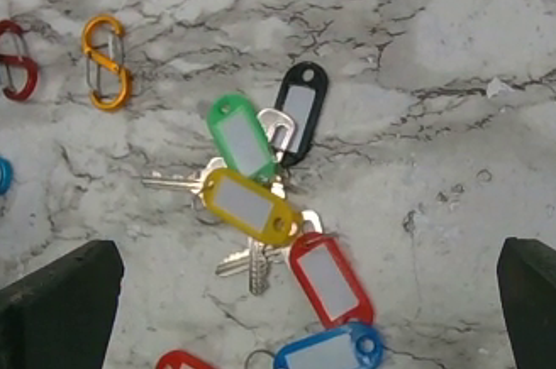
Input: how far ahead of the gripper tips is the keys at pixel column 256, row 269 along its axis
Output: 2.8 inches
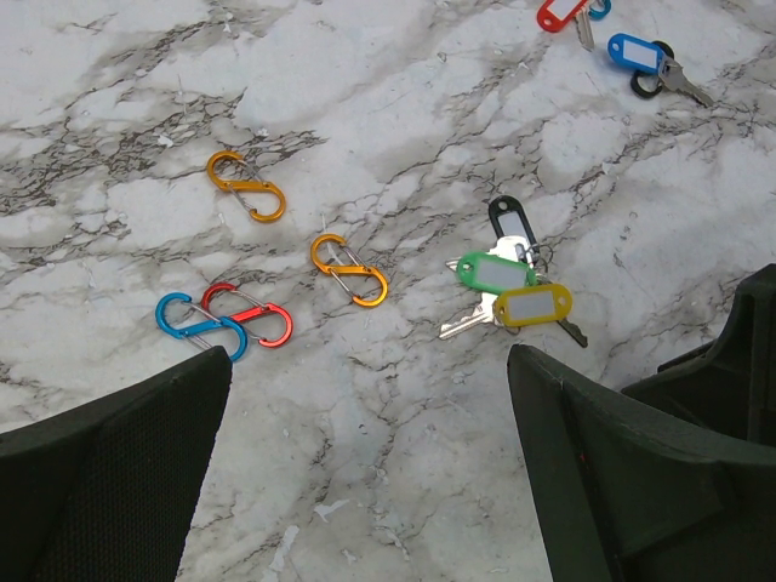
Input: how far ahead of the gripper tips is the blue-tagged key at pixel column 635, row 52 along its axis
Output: 10.2 inches
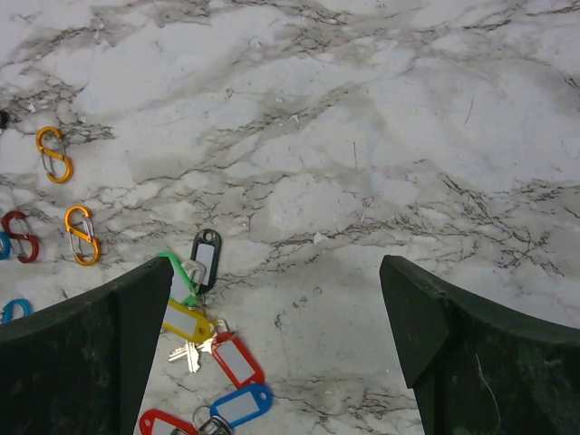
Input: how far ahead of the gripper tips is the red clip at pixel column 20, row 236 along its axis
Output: 3.9 inches
